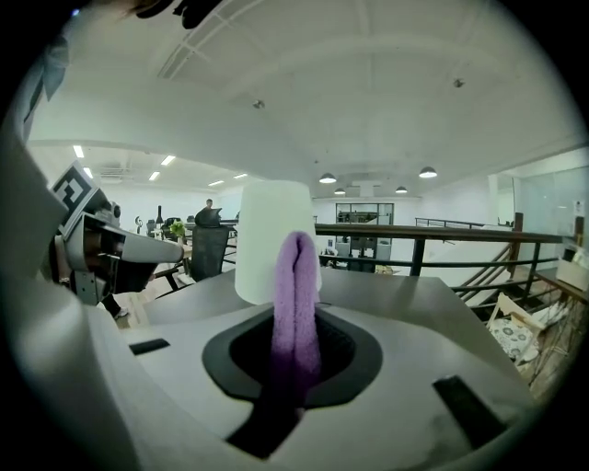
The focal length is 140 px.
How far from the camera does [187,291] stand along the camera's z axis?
1.680 feet

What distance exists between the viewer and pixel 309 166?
492.4 centimetres

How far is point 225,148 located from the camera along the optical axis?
2386mm

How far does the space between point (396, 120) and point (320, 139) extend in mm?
1999

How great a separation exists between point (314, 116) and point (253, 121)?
136.5 cm

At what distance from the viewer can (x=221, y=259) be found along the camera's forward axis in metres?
1.012

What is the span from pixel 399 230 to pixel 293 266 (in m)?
0.868

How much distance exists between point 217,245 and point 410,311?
4.103 ft

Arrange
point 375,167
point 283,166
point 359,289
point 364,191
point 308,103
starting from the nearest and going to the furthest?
1. point 359,289
2. point 308,103
3. point 283,166
4. point 375,167
5. point 364,191

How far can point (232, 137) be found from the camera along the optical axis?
2390 mm

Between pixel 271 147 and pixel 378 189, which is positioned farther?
pixel 378 189

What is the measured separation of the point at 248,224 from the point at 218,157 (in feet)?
9.954

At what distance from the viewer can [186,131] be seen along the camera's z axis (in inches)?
64.50

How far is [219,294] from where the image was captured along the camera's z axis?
52.2cm

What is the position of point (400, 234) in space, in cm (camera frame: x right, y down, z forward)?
(61.7, 0.8, 70.7)

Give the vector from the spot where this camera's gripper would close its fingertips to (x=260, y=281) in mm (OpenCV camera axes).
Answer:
(-41, 14, 72)

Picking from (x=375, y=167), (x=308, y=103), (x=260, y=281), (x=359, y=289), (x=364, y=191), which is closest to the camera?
(x=260, y=281)

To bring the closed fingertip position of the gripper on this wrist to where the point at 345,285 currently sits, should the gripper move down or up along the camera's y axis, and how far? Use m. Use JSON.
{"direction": "down", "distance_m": 0.197}

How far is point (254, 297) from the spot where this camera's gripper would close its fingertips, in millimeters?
97

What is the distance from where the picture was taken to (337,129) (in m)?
2.958

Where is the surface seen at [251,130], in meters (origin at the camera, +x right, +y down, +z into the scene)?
(-0.997, -2.306, 2.625)

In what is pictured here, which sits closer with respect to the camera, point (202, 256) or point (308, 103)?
point (202, 256)

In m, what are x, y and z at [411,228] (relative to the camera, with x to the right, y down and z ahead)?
(0.681, -0.024, 0.679)

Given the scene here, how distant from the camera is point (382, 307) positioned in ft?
1.386

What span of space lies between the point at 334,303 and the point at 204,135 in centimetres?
307.2

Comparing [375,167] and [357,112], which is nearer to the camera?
[357,112]

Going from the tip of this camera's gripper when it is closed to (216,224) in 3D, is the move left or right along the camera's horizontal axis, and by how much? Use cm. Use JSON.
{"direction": "left", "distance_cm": 63.7}
